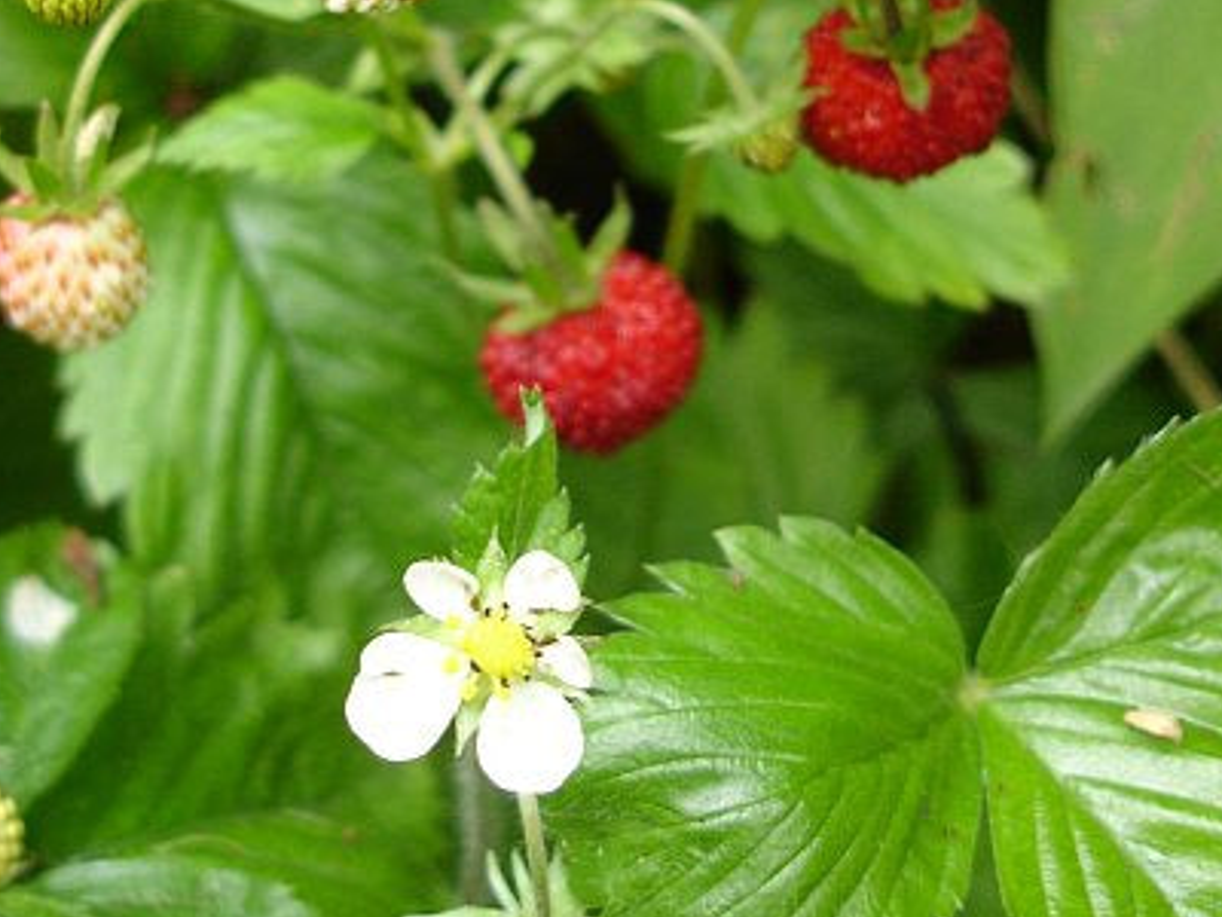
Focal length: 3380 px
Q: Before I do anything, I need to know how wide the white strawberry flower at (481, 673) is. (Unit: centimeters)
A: The white strawberry flower at (481, 673): about 1.3 centimeters.
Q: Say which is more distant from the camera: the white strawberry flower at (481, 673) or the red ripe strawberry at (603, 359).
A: The red ripe strawberry is deeper.
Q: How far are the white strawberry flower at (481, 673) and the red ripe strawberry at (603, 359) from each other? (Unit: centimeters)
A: About 4.4 centimeters, straight-line.
